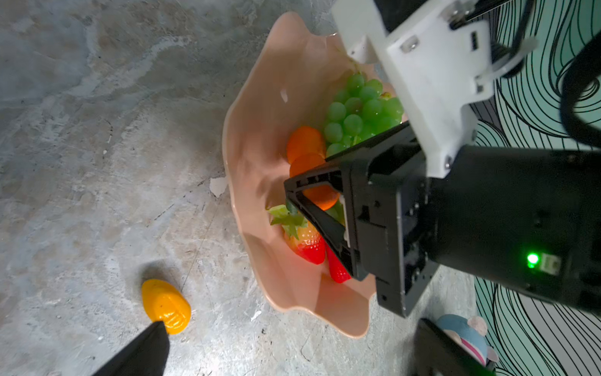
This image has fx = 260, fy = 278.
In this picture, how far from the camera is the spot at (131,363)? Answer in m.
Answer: About 0.072 metres
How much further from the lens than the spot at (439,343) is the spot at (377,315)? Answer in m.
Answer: About 0.260 metres
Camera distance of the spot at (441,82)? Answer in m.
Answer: About 0.113 metres
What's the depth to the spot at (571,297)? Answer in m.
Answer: About 0.093 metres
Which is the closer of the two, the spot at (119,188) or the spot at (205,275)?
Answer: The spot at (119,188)
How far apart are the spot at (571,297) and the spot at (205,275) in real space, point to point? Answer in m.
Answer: About 0.203 metres
